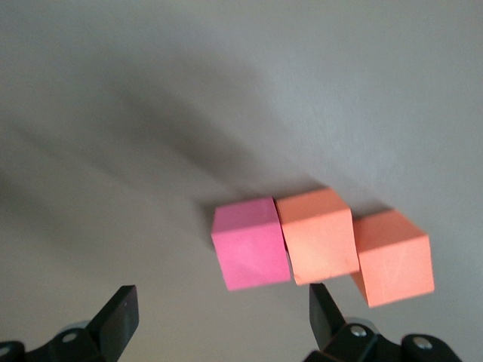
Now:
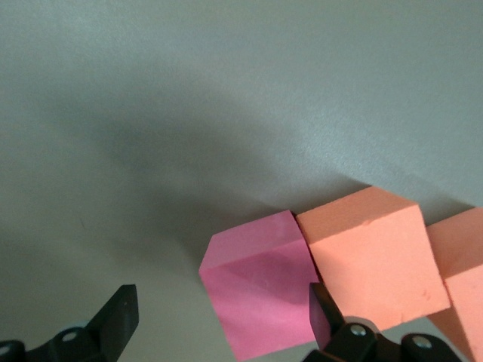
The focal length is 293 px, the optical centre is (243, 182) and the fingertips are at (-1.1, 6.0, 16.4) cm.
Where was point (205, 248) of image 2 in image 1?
[213, 217]
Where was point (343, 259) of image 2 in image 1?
[301, 236]
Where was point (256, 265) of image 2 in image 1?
[247, 235]
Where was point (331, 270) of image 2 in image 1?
[293, 242]
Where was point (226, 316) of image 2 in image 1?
[225, 264]
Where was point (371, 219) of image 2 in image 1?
[321, 213]
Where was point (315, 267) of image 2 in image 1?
[284, 239]
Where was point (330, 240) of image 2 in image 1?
[295, 223]
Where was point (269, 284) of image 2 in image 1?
[254, 247]
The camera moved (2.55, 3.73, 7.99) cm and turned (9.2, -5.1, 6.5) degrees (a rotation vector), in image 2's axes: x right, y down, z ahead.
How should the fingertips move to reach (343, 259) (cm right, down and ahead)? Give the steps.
Same point in image 1: (301, 236)
Lens distortion: small
Without the rotation = (301, 236) rotated by (-9.2, 5.1, -6.5) degrees = (341, 279)
Shift in y = 279 - 259 = 20 px
Pixels from centre = 279 - 182 = 97 px
Depth = (focal length * move down - pixels from centre * move ahead) / shift = (293 * 3.73 - 97 * 7.99) / 20 = (1092.89 - 775.03) / 20 = 317.86 / 20 = 15.9 cm
Right of the camera = (x - centre x) * depth / focal length = (343 - 243) * 15.9 / 293 = 5.4 cm
Down from the camera = (y - centre y) * depth / focal length = (259 - 182) * 15.9 / 293 = 4.2 cm
Offset = (right, down, depth) - fingertips = (5.4, 4.2, 15.9) - (-1.1, 6.0, 16.4) = (6.5, -1.8, -0.5) cm
If I closed now, would that point be between the fingertips? no
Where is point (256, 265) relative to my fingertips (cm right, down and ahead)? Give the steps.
Same point in image 1: (247, 235)
Lens distortion: small
Without the rotation = (247, 235) rotated by (-9.2, 5.1, -6.5) degrees = (283, 284)
Shift in x = 283 - 256 = 27 px
Pixels from centre = 283 - 243 = 40 px
Depth = (focal length * move right - pixels from centre * move ahead) / shift = (293 * 2.55 - 40 * 7.99) / 27 = (747.15 - 319.6) / 27 = 427.55 / 27 = 15.8 cm
Right of the camera = (x - centre x) * depth / focal length = (256 - 243) * 15.8 / 293 = 0.7 cm
Down from the camera = (y - centre y) * depth / focal length = (265 - 182) * 15.8 / 293 = 4.5 cm
Offset = (right, down, depth) - fingertips = (0.7, 4.5, 15.8) - (-1.1, 6.0, 16.4) = (1.8, -1.5, -0.6) cm
If I closed now, would that point be between the fingertips? maybe
